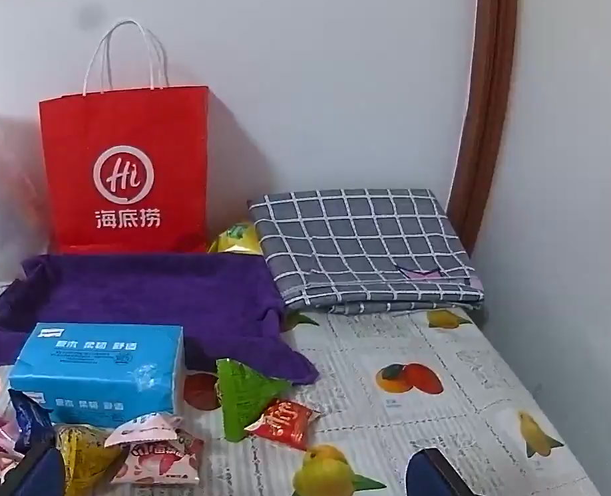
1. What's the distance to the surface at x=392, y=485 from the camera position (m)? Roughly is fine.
0.29
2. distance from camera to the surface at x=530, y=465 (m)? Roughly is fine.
0.32
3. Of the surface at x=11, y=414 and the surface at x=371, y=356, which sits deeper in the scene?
surface at x=371, y=356
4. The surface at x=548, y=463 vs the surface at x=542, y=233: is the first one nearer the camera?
Yes.
